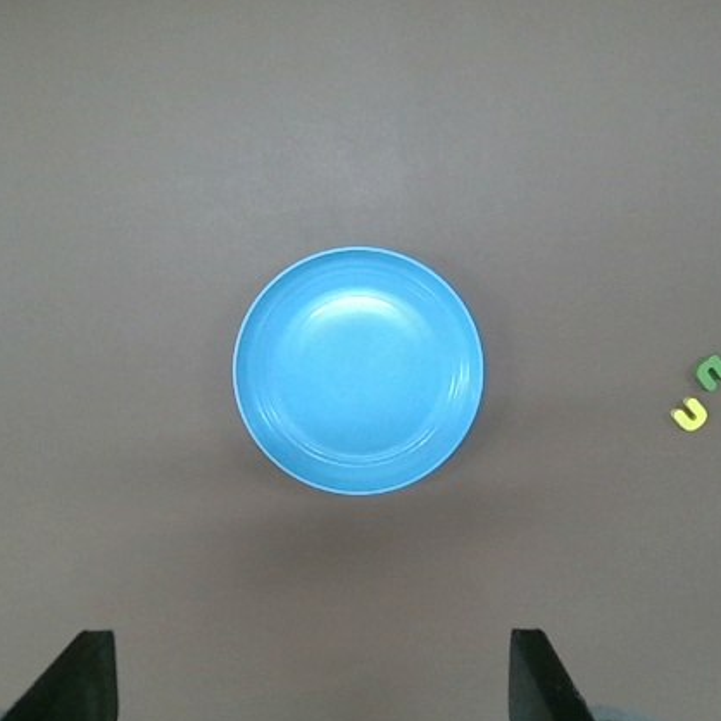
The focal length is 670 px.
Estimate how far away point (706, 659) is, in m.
0.596
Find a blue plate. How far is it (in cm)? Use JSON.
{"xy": [356, 369], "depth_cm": 54.5}
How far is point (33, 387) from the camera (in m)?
0.551
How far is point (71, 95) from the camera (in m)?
0.517
